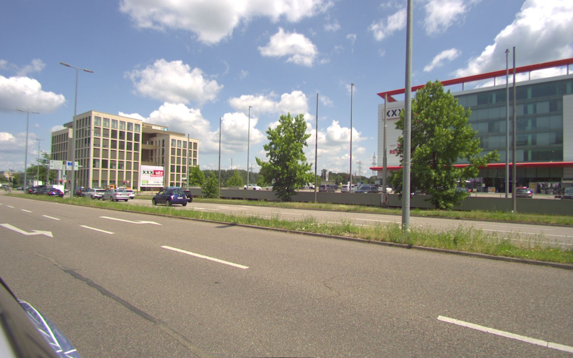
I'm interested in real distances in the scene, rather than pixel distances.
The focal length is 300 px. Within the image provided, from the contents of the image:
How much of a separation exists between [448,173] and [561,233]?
11.6 meters

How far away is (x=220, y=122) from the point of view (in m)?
42.2

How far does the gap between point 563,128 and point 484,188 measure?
18.6 meters

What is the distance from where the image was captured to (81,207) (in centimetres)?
2173

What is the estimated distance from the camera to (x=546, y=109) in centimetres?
6428

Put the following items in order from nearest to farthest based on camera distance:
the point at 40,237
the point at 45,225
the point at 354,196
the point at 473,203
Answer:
the point at 40,237, the point at 45,225, the point at 473,203, the point at 354,196

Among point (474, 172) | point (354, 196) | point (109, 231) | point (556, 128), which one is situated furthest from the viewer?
point (556, 128)

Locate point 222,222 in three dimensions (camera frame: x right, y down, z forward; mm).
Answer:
(-2284, 1638, 11398)

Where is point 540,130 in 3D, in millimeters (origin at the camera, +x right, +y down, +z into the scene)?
(56096, -10107, 64685)

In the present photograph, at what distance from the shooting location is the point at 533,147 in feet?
214

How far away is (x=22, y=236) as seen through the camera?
8.73 meters

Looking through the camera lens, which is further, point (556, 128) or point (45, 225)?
point (556, 128)

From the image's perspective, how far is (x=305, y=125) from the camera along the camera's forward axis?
113ft

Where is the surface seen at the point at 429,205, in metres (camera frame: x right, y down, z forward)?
(14.66, 2.70, 29.51)

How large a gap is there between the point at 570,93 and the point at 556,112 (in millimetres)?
4000

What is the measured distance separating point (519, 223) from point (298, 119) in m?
23.6

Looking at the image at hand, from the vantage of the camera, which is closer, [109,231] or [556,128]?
[109,231]

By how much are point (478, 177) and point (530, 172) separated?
57104 millimetres

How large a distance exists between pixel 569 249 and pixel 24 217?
20.6 meters

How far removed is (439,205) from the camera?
23.7 metres

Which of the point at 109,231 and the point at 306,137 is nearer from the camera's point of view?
the point at 109,231

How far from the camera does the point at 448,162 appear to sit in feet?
77.4

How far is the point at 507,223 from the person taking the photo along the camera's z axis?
1646 centimetres
